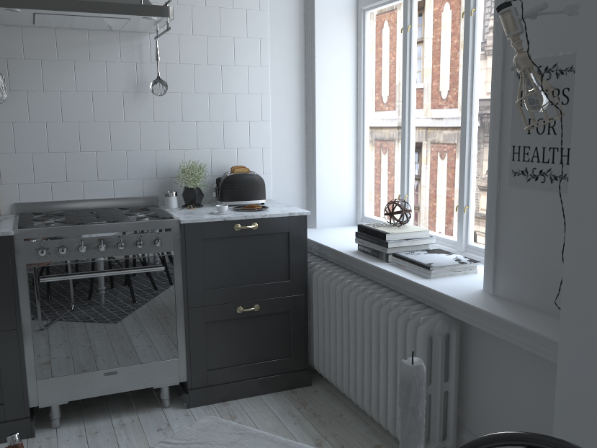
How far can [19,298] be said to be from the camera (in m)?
3.08

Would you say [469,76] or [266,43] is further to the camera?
[266,43]

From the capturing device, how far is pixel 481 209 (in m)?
3.13

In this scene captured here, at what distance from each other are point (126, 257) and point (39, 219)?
52cm

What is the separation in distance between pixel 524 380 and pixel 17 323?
91.0 inches

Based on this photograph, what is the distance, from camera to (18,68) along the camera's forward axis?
11.5 ft

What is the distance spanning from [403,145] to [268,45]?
1.07m

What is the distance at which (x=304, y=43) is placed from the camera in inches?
161

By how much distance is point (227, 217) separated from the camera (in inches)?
134

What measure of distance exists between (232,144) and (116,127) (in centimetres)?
69

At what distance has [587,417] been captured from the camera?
6.02ft

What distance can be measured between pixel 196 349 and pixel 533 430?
1.79m

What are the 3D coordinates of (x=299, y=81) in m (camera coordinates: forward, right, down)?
(4.11, 0.01, -0.91)

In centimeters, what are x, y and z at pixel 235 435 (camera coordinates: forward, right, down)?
(140, -14, 47)

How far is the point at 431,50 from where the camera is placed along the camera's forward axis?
11.3 feet

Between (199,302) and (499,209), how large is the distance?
5.51 feet

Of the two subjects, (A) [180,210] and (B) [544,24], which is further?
(A) [180,210]

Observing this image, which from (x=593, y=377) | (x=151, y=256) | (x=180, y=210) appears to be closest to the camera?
(x=593, y=377)

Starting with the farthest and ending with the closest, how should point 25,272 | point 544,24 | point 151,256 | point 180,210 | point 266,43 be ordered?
1. point 266,43
2. point 180,210
3. point 151,256
4. point 25,272
5. point 544,24

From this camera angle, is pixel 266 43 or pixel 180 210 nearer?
pixel 180 210

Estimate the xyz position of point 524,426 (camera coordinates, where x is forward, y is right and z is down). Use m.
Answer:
(2.42, 0.87, 0.78)

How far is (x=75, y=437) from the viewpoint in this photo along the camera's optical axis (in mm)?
3167

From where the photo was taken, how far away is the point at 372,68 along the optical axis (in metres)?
4.05
